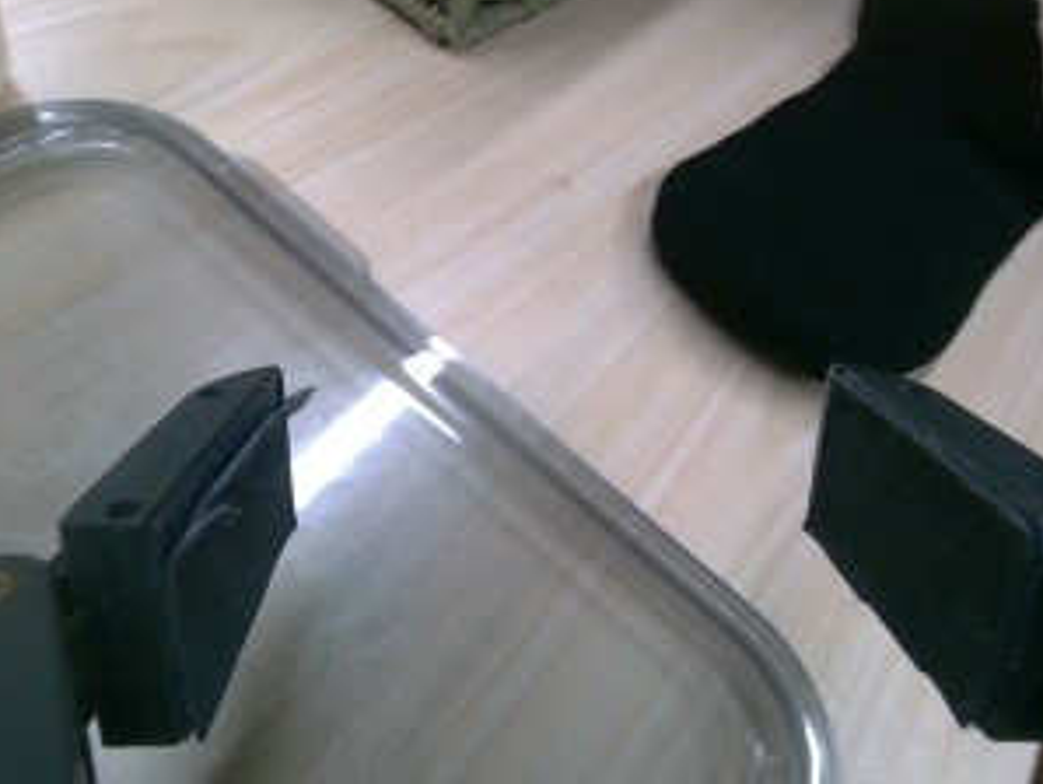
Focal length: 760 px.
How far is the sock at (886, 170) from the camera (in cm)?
22.9
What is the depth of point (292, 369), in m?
0.149
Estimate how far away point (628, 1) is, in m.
0.252
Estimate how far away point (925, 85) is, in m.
0.260
